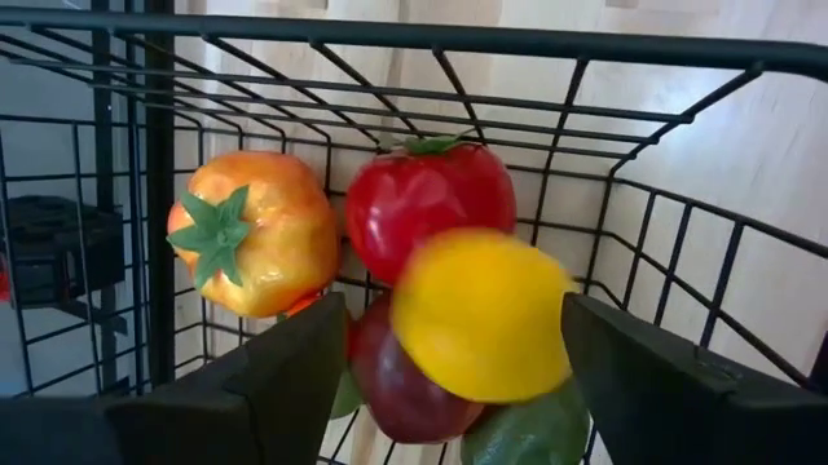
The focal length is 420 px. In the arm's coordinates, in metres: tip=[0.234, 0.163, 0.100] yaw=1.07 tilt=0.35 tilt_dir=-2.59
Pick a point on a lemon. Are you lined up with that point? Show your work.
Lemon: at (481, 314)
Spot straight below the gripper: (470, 288)
Error right in the picture ≈ 0.003 m
Error up in the picture ≈ -0.007 m
Picture right, in the arm's axes = (cos(yaw), sin(yaw)) = (cos(1.07), sin(1.07)) = (0.480, 0.877)
Picture up, in the arm's axes = (-sin(yaw), cos(yaw)) = (-0.877, 0.480)
Move = error right * picture right + error up * picture up = 0.003 * (0.480, 0.877) + (-0.007) * (-0.877, 0.480) = (0.008, -0.001) m
New position = tip + move = (0.234, 0.163) + (0.008, -0.001) = (0.242, 0.162) m
Distance to move = sqrt(0.008^2 + (-0.001)^2) = 0.008 m
Lined up (within 0.02 m)? 0.008 < 0.02, so yes
